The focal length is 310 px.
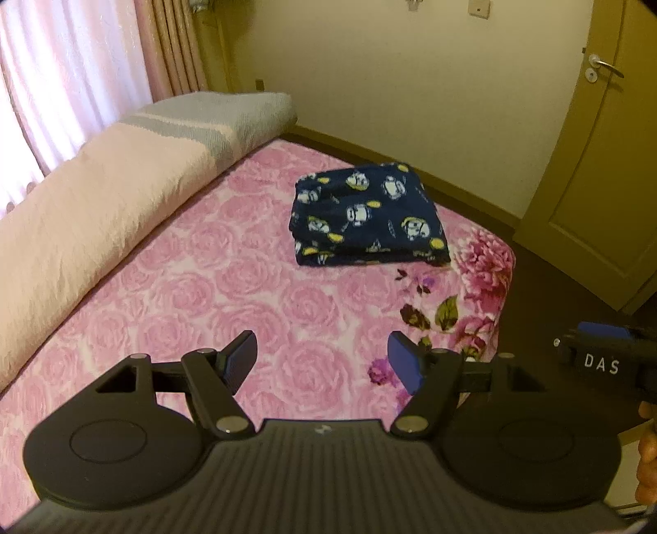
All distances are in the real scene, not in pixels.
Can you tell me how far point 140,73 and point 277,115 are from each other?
106.2 cm

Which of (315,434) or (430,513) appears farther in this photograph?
(315,434)

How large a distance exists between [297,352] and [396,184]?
1.359 ft

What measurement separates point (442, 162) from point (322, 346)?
4.483 ft

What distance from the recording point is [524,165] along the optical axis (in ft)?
3.901

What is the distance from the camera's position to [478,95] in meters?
1.111

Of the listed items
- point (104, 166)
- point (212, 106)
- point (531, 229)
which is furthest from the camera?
point (531, 229)

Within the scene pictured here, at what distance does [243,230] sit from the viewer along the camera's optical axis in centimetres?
69.5

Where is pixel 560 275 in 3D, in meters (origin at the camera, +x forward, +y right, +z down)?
(1.258, 1.175, 0.008)

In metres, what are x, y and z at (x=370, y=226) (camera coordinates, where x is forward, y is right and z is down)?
(0.602, 0.079, -0.095)

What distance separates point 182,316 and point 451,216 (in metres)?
0.642

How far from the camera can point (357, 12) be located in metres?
1.115

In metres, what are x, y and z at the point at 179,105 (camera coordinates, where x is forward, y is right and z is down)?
(0.955, -0.578, -0.646)

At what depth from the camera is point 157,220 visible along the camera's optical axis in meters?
0.679

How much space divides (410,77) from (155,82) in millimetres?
1417

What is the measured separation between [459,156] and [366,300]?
1.219 m

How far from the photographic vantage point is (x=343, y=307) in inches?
22.32

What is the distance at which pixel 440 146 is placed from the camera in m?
1.441

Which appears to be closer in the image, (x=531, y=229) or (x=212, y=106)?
(x=212, y=106)

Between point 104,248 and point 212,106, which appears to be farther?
point 212,106

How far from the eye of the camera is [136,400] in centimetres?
6.4

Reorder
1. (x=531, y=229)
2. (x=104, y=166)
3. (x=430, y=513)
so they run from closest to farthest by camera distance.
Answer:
(x=430, y=513), (x=104, y=166), (x=531, y=229)

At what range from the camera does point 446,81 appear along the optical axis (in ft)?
3.789
